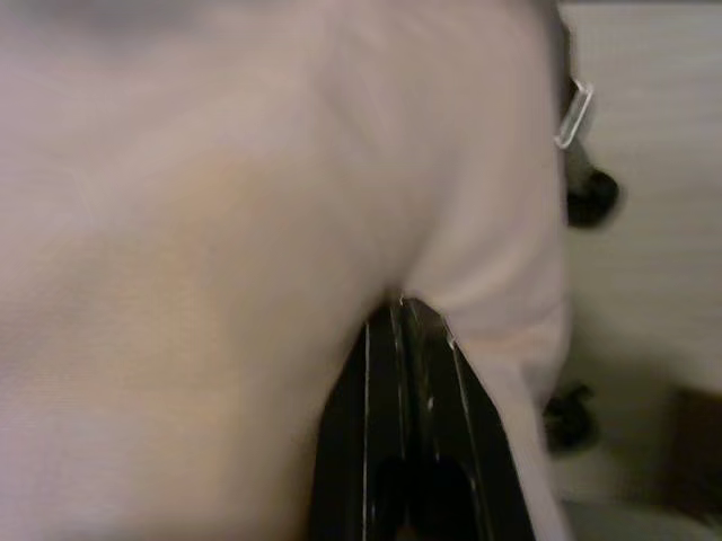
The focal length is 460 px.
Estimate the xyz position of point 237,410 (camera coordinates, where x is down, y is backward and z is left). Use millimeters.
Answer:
(21, -68, 19)

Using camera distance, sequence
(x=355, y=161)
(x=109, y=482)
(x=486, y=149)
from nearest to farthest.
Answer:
(x=109, y=482) < (x=355, y=161) < (x=486, y=149)

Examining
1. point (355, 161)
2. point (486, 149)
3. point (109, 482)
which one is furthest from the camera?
point (486, 149)

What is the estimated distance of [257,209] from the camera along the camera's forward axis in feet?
0.262

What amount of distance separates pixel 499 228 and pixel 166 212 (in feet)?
0.277

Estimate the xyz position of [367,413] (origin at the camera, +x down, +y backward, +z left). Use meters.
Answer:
(0.022, -0.071, 0.000)

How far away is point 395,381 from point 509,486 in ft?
0.075

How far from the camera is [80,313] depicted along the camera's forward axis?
70 mm

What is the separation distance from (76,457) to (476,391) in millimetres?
60

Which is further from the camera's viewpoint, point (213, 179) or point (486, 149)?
point (486, 149)

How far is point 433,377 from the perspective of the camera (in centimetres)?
7.4

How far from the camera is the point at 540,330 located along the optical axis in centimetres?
12.7

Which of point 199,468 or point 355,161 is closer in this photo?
point 199,468

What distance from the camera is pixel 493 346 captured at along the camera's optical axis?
11.7 cm

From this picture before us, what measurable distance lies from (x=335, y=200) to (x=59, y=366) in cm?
5.4

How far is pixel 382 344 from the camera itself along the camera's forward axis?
0.260 ft

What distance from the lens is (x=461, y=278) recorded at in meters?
0.115

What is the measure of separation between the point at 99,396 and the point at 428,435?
4.8 centimetres

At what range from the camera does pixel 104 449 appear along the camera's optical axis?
6.4 cm

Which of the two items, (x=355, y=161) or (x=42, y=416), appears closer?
(x=42, y=416)

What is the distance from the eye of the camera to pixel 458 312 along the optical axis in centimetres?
11.3

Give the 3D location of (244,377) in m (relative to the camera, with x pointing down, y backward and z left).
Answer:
(0.016, -0.070, 0.018)

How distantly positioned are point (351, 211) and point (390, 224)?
1.3cm
